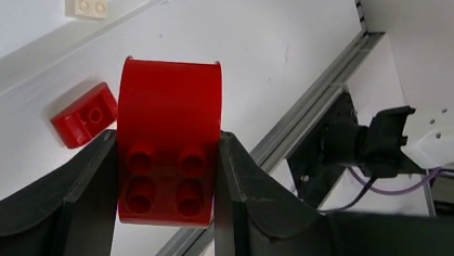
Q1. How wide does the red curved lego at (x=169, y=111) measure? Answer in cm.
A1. 3.1 cm.

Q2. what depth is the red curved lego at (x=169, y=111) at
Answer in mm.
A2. 131 mm.

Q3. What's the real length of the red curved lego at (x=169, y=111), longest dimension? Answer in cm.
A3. 5.3 cm.

